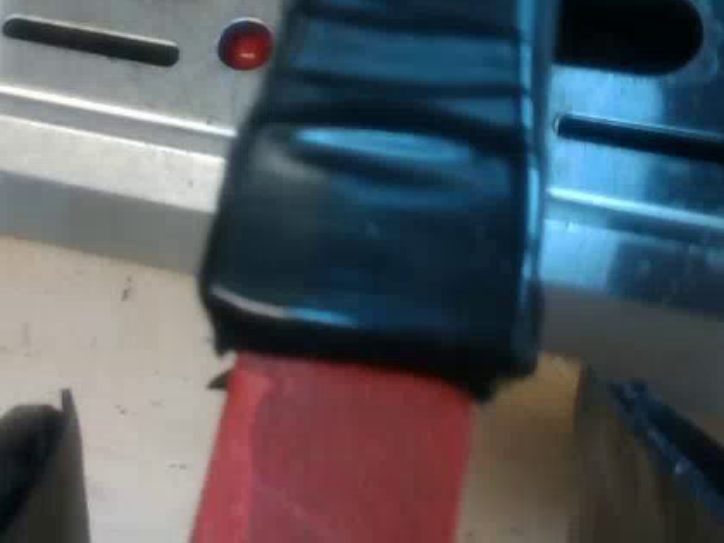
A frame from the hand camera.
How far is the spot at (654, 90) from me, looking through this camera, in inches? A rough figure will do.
8 in
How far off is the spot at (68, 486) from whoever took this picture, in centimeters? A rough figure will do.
11 cm
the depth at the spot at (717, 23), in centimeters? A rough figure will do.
20 cm
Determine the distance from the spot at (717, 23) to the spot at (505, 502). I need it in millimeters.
106 mm
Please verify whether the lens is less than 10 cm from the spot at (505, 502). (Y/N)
N
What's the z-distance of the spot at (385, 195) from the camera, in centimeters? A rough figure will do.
8 cm
